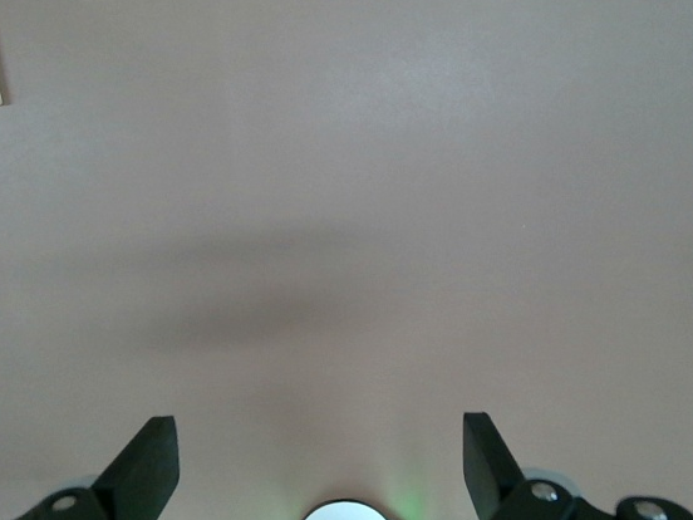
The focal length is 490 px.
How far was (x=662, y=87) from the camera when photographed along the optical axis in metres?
0.58

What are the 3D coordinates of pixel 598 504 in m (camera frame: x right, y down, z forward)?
(0.375, 0.363, 0.722)

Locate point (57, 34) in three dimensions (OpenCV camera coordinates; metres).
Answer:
(-0.350, -0.273, 0.579)

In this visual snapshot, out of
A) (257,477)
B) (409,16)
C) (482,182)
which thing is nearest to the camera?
(409,16)

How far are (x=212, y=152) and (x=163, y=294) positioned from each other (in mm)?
202

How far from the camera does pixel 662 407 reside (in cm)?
68.3

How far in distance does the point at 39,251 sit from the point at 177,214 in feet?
0.64

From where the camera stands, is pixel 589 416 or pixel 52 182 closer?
pixel 52 182

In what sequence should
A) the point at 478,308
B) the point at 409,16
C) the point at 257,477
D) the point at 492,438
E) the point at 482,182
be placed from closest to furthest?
the point at 492,438
the point at 409,16
the point at 482,182
the point at 478,308
the point at 257,477

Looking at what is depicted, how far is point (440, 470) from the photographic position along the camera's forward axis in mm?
711

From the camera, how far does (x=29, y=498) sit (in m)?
0.73

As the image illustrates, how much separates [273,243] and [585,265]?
41.3cm

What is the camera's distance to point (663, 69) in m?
0.58

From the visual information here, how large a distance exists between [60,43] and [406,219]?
47.5 centimetres

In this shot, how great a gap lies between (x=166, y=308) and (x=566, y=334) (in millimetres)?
545

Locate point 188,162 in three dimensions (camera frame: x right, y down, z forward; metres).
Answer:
(-0.199, -0.123, 0.612)

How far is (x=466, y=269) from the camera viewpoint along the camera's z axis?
25.21 inches

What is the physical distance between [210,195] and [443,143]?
0.30 m

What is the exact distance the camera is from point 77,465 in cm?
71.8

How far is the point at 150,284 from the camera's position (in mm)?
651

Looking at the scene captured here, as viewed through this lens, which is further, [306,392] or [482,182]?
[306,392]

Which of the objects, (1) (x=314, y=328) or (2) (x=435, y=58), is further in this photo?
(1) (x=314, y=328)

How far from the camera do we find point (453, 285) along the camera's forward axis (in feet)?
2.12
